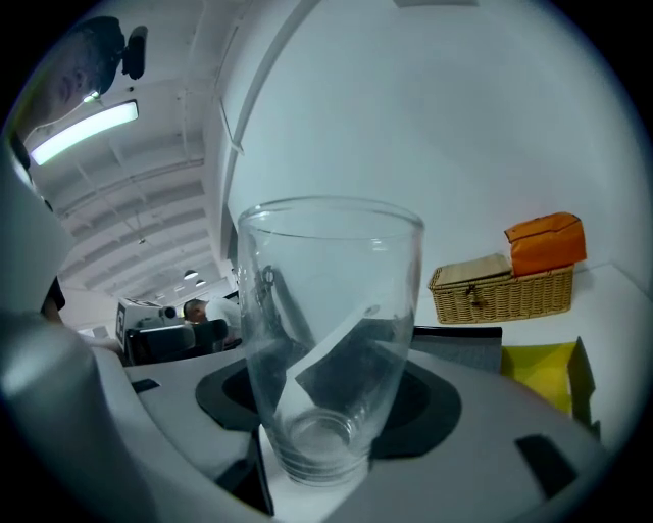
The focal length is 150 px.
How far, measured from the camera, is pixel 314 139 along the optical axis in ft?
1.68

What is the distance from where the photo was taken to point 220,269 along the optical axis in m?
5.75

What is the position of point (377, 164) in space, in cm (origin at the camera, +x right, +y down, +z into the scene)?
(15.0, -29.4, 40.2)

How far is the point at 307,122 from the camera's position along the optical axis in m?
0.49

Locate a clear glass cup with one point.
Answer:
[330,336]

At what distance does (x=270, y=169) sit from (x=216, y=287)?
715.2cm

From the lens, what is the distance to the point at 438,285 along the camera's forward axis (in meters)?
0.29

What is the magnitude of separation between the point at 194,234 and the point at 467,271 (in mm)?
5763

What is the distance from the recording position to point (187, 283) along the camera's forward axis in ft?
16.42

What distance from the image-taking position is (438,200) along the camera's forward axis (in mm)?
325

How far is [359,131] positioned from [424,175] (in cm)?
24.7

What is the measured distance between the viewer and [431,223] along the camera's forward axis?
359mm

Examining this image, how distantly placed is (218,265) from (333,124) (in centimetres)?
683.9

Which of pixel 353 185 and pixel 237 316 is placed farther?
pixel 237 316

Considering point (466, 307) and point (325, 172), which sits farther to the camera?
point (325, 172)

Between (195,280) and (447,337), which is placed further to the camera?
(195,280)

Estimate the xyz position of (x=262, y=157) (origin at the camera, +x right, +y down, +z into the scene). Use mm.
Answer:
(-394, -651, 801)

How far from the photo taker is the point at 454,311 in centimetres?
26.9
